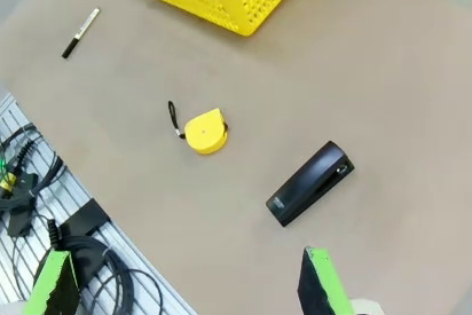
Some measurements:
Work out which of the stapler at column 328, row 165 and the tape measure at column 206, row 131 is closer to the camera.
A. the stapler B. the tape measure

A

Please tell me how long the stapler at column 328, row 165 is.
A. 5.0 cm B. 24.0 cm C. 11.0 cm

C

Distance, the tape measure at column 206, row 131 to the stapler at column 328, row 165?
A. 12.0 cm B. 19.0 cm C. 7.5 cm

B

